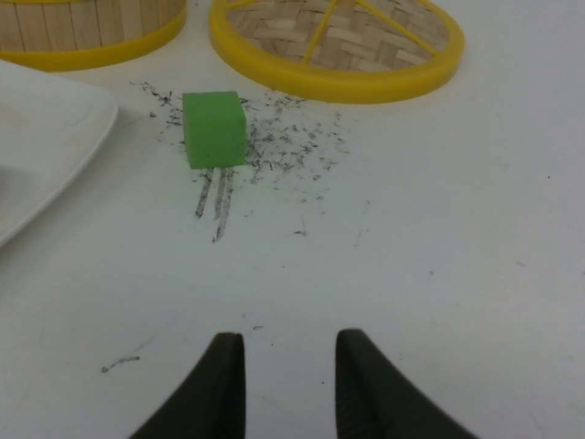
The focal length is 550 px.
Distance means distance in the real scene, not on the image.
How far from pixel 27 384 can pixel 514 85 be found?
1.359ft

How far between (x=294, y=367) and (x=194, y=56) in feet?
0.985

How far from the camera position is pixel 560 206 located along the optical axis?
1.147ft

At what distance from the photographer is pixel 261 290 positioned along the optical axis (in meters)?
0.277

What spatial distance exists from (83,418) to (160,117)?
0.739 ft

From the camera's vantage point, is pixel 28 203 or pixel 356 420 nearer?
pixel 356 420

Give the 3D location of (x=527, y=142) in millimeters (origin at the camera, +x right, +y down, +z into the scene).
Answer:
(165, -54, 401)

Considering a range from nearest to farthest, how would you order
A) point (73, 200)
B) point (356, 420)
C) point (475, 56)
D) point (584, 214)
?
point (356, 420)
point (73, 200)
point (584, 214)
point (475, 56)

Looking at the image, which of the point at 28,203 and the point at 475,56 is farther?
the point at 475,56

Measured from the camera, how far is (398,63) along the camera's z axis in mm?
428

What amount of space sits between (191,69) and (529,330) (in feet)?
1.009

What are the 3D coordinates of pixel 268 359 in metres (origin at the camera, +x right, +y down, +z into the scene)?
(-0.011, 0.063, 0.247)

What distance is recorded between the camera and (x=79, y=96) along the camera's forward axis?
35.6 cm

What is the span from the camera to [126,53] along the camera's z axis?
433mm

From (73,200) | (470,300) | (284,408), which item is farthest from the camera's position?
(73,200)

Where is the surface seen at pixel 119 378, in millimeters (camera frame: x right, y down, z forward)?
(-74, 68, 232)

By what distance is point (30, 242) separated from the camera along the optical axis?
28.4 centimetres

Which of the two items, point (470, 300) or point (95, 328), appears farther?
point (470, 300)

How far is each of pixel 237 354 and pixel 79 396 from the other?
151mm

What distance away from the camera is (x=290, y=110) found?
1.333 feet

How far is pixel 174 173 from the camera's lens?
0.340 m

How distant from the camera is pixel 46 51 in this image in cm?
40.3

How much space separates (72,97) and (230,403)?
1.047 ft
